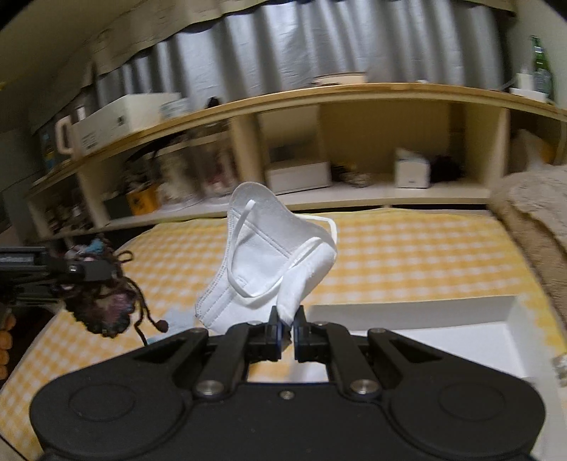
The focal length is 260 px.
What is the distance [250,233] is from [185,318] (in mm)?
334

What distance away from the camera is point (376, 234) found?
21.19 inches

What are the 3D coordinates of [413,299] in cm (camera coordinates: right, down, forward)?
(19.5, 8.5, 37.8)

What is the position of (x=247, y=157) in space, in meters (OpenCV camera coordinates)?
(-0.111, -0.231, 0.665)

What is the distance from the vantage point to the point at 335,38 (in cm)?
67.1

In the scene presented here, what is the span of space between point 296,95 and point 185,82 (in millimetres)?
582

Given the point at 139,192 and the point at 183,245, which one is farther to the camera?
the point at 139,192

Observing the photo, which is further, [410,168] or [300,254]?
[410,168]

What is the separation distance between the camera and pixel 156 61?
2.561 feet

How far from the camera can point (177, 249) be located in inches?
24.27

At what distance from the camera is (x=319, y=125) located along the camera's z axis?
70.6 cm

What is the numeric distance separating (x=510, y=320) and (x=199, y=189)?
883 mm

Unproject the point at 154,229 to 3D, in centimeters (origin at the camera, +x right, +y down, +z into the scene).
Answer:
(-42.6, -5.0, 75.0)

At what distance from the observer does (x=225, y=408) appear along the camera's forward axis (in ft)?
0.158

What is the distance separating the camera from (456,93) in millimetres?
441

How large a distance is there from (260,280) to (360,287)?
12.47 inches

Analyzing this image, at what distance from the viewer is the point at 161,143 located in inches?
28.15

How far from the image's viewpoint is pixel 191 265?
0.549 meters

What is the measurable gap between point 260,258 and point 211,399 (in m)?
0.102

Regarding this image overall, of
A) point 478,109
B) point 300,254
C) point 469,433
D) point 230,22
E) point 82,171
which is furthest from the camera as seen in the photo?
point 82,171

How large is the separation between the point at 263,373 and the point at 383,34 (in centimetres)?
99.6

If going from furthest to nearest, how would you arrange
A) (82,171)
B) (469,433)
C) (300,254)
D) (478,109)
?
(82,171) → (478,109) → (300,254) → (469,433)

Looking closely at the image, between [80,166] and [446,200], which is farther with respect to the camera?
[80,166]
